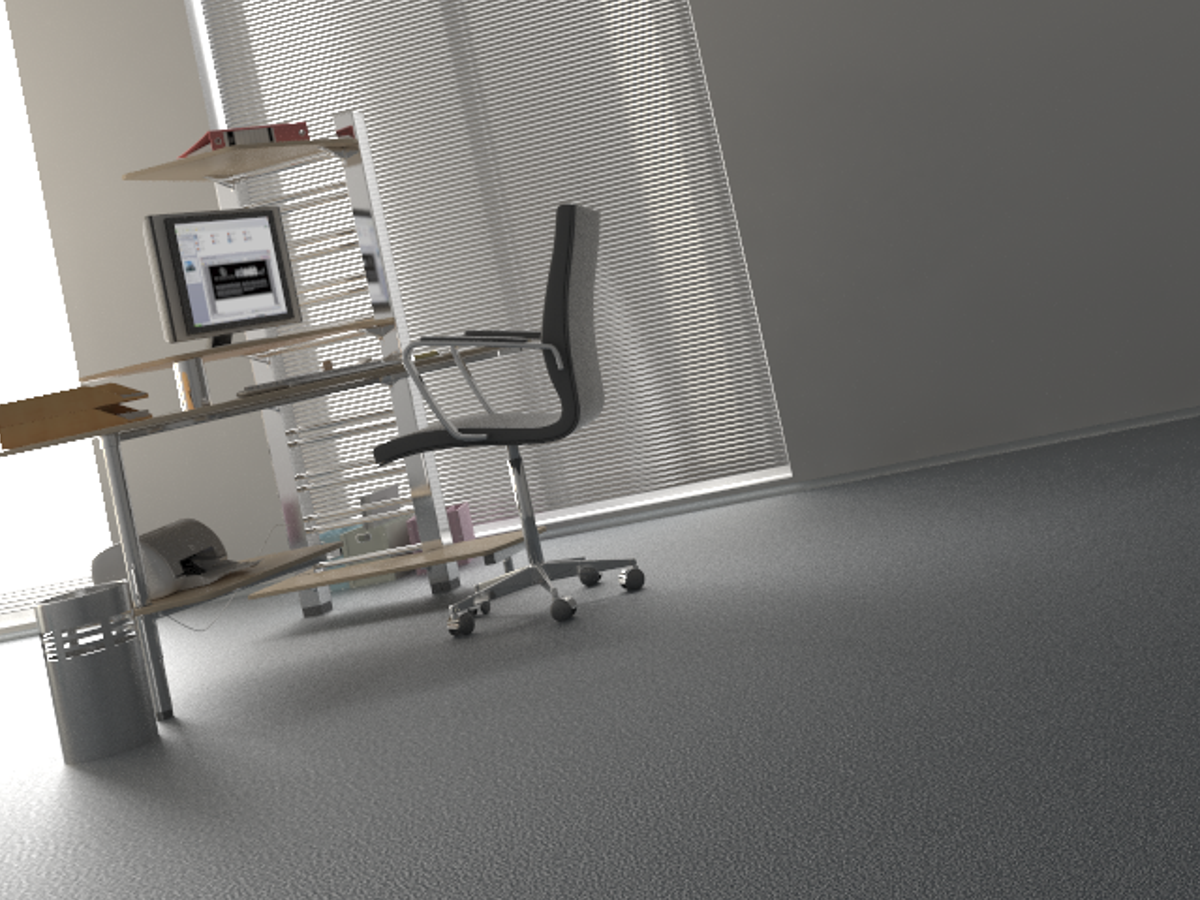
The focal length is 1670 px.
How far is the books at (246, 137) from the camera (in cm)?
522.6
